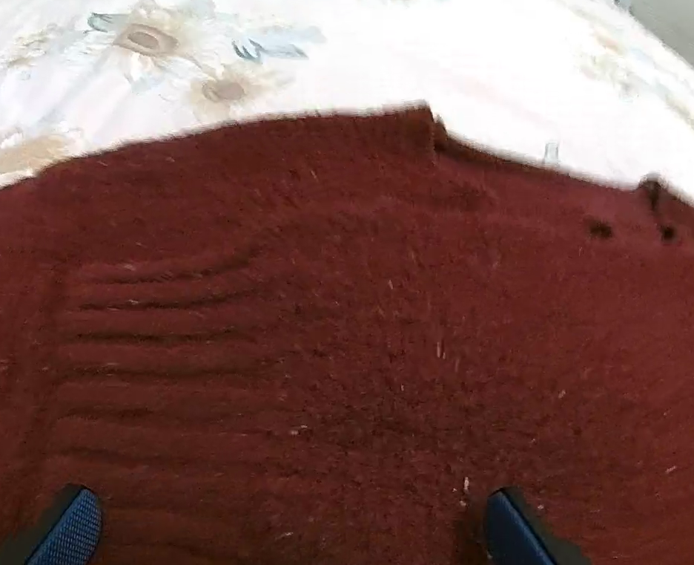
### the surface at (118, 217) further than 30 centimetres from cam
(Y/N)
N

